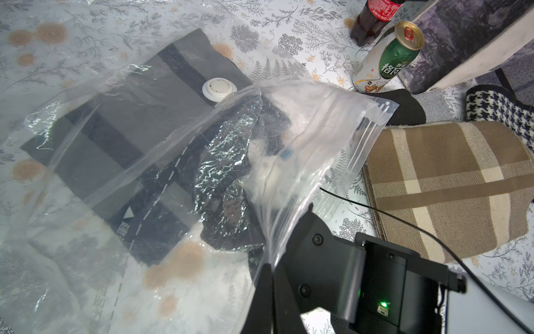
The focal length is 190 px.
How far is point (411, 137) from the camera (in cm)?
34.6
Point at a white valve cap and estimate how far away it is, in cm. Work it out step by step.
Pixel: (219, 88)
Opposite edges: (205, 96), (229, 80)
Size in pixels = sqrt((229 - 205)**2 + (96 - 80)**2) = 29 px
Physical size ~ 5.1 cm
Depth = focal length * physical size / size in pixels = 190 * 5.1 / 29 = 33.4 cm
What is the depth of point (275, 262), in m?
0.093
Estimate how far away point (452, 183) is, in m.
0.332
